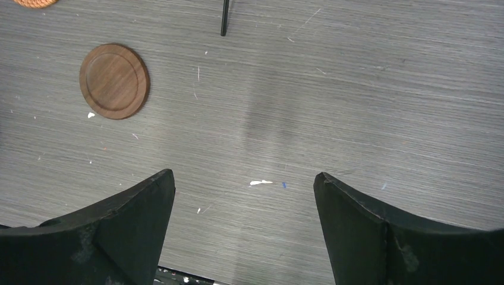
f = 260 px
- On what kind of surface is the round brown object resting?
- The round brown object is resting on a grey surface with a wood-grain appearance.
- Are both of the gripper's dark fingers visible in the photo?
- Yes, both dark fingers are visible.
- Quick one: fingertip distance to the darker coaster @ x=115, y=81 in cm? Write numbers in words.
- twenty-five centimetres
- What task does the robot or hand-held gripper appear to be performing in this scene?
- Possibly approaching a tabletop object
